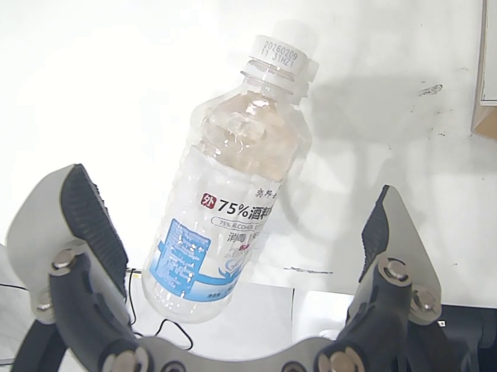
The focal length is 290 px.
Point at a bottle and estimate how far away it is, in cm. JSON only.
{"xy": [240, 153], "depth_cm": 14.7}
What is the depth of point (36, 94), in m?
0.24
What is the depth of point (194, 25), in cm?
18.8
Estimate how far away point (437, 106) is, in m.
0.16
